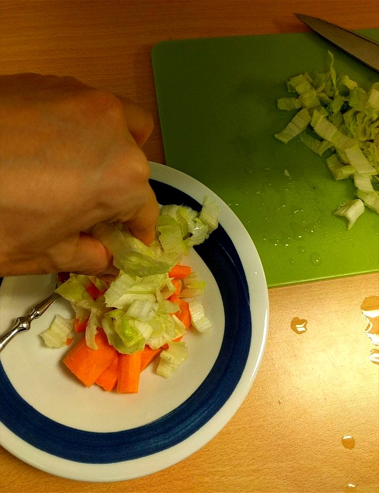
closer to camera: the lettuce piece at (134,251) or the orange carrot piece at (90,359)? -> lettuce piece
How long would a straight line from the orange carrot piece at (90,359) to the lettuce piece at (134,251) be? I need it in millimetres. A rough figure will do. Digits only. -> 103
